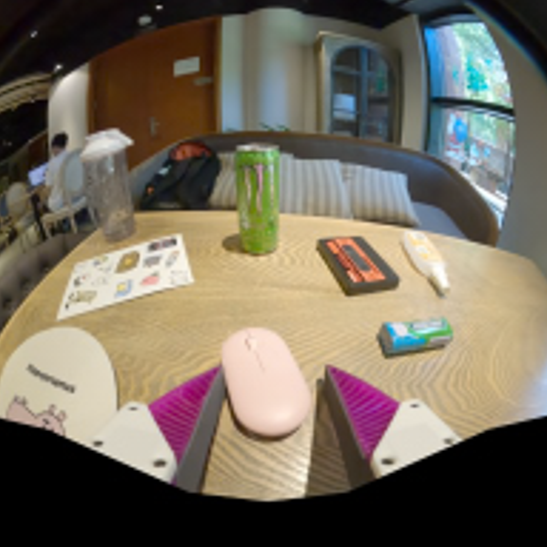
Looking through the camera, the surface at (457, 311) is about two hundred sixty-one millimetres away.
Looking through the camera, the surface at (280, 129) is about one thousand eight hundred seventy-five millimetres away.
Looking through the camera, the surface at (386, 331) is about two hundred twenty-four millimetres away.
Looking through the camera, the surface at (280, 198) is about one thousand forty-one millimetres away.
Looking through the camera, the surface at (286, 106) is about two thousand two hundred fifty-nine millimetres away.
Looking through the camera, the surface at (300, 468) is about one hundred thirty-five millimetres away.
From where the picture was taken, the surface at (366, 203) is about one thousand six millimetres away.
